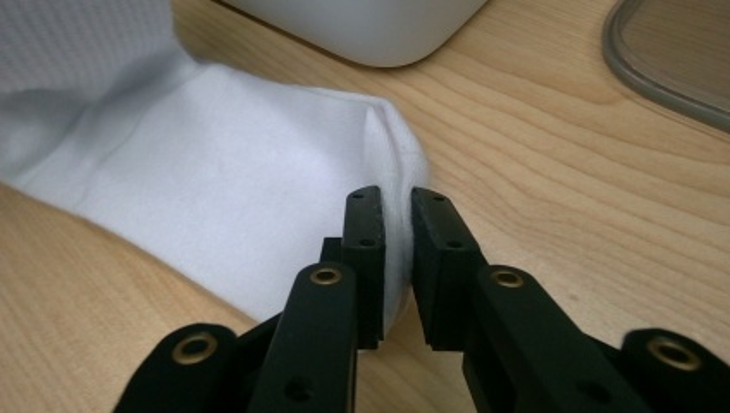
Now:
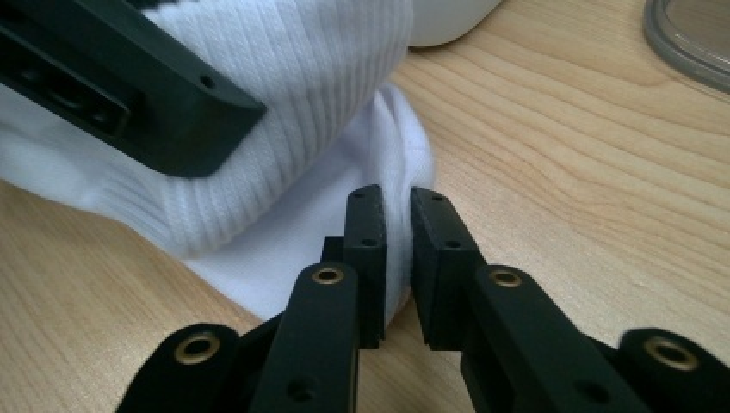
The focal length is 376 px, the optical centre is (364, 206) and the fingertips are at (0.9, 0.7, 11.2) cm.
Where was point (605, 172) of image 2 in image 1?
[554, 190]
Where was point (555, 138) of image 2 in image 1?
[510, 156]
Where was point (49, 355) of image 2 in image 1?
[36, 363]
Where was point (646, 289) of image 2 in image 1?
[581, 302]
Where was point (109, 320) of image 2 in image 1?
[92, 331]
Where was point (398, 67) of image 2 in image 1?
[367, 87]
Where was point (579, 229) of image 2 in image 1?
[524, 245]
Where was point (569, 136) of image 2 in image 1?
[523, 155]
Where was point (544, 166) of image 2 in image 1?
[497, 183]
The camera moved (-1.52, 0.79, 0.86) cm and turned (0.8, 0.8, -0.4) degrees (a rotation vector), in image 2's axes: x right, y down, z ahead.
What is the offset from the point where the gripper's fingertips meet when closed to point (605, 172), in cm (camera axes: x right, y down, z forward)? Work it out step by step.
Same point in image 1: (554, 190)
Lens distortion: small
Corrected for the turn = (554, 190) rotated by (-0.8, -0.8, 0.4) degrees = (547, 197)
Shift in x = 547 - 605 = -58 px
Pixels from centre = 547 - 364 = 183 px
Depth = (focal length · move right - pixels from centre · move ahead) / shift = (376 · (-1.52) - 183 · 0.86) / (-58) = (-571.52 - 157.38) / (-58) = -728.9 / (-58) = 12.6 cm
Right of the camera = (x - centre x) · depth / focal length = (605 - 364) · 12.6 / 376 = 8.1 cm
Down from the camera = (y - centre y) · depth / focal length = (172 - 206) · 12.6 / 376 = -1.1 cm
From the fingertips = (right, down, depth) - fingertips = (8.1, -1.1, 12.6) - (0.9, 0.7, 11.2) = (7.2, -1.8, 1.4) cm
If I closed now, would that point be between the fingertips? no
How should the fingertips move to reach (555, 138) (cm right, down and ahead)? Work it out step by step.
Same point in image 1: (510, 156)
Lens distortion: small
Corrected for the turn = (510, 156) rotated by (-0.8, -0.8, 0.4) degrees = (504, 163)
Shift in x = 504 - 555 = -51 px
Pixels from centre = 504 - 364 = 140 px
Depth = (focal length · move right - pixels from centre · move ahead) / shift = (376 · (-1.52) - 140 · 0.86) / (-51) = (-571.52 - 120.4) / (-51) = -691.92 / (-51) = 13.6 cm
Right of the camera = (x - centre x) · depth / focal length = (555 - 364) · 13.6 / 376 = 6.9 cm
Down from the camera = (y - centre y) · depth / focal length = (138 - 206) · 13.6 / 376 = -2.5 cm
From the fingertips = (right, down, depth) - fingertips = (6.9, -2.5, 13.6) - (0.9, 0.7, 11.2) = (6.0, -3.2, 2.4) cm
If I closed now, would that point be between the fingertips? no
